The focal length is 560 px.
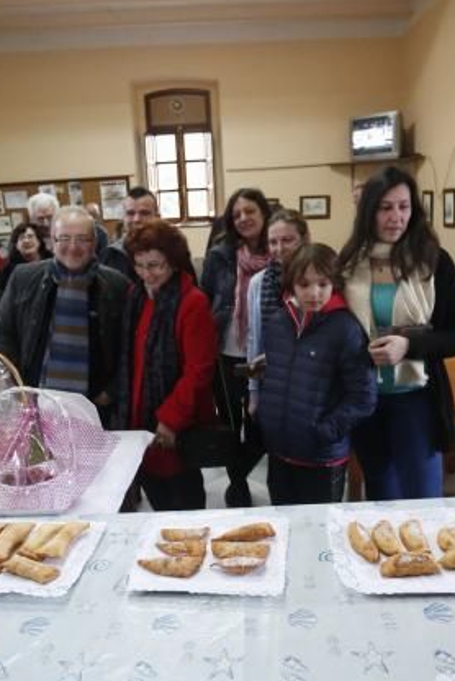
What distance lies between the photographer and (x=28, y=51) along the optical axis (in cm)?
662

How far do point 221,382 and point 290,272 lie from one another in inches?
38.0

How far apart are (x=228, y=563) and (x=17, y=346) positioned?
1459 millimetres

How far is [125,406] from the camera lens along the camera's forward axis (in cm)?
198

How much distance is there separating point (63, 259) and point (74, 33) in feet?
18.9

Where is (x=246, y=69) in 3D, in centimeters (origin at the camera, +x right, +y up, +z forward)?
(23, 330, 667)

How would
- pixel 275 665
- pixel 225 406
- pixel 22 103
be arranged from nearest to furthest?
1. pixel 275 665
2. pixel 225 406
3. pixel 22 103

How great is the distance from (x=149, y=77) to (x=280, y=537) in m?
6.65

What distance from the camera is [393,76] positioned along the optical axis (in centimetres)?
677

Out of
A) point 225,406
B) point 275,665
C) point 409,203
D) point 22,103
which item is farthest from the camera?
point 22,103

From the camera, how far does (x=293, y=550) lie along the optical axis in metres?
1.17

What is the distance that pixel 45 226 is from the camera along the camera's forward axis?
3.65 metres

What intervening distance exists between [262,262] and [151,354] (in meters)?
0.80

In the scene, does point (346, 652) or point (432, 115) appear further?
point (432, 115)

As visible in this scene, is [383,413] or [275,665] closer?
[275,665]

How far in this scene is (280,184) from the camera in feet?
22.8

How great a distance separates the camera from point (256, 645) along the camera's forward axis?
0.93 metres

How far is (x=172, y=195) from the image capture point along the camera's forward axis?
286 inches

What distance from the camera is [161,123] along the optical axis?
7041mm

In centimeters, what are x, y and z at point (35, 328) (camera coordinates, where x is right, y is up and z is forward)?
(-70, 5, 204)

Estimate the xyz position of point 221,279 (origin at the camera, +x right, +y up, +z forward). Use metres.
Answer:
(-0.03, 0.29, 2.56)

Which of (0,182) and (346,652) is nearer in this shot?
(346,652)

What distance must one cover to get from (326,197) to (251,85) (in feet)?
5.38
